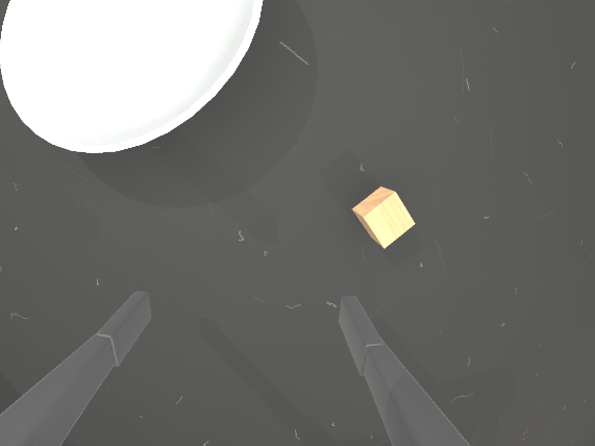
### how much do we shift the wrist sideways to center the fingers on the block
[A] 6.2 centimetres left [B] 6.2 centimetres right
B

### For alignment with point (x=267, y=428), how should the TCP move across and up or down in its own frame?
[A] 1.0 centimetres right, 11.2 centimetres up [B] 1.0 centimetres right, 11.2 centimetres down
B

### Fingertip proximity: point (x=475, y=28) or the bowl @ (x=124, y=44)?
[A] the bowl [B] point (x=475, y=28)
A

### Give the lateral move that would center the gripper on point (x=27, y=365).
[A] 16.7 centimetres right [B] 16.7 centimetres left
B

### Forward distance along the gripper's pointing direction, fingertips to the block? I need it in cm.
1.2 centimetres.

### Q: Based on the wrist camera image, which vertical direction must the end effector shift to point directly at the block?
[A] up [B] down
A

